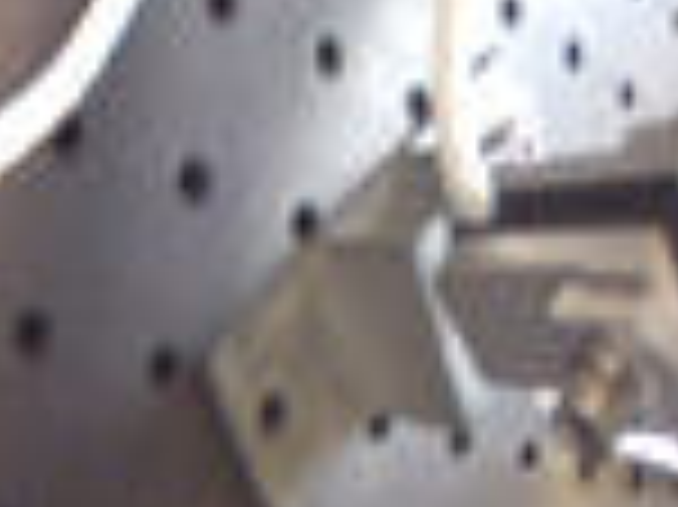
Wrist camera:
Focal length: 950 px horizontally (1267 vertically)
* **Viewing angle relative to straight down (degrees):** 39
